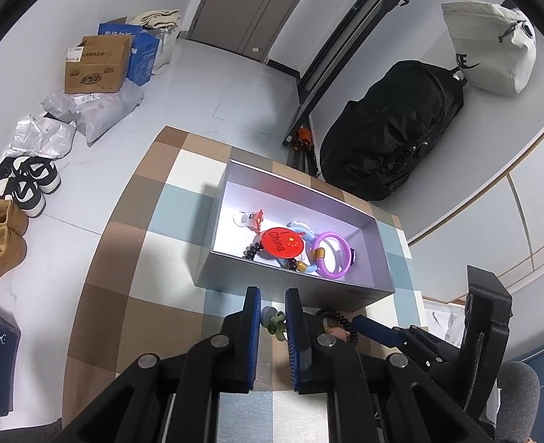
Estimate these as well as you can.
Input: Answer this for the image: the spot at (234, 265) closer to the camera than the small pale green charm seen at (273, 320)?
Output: Nope
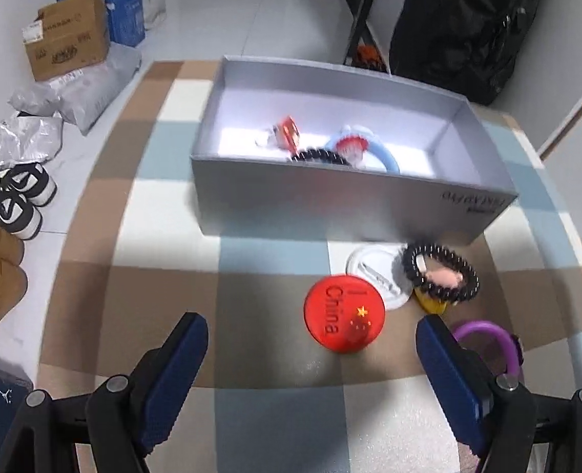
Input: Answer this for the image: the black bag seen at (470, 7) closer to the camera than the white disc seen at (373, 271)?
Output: Nope
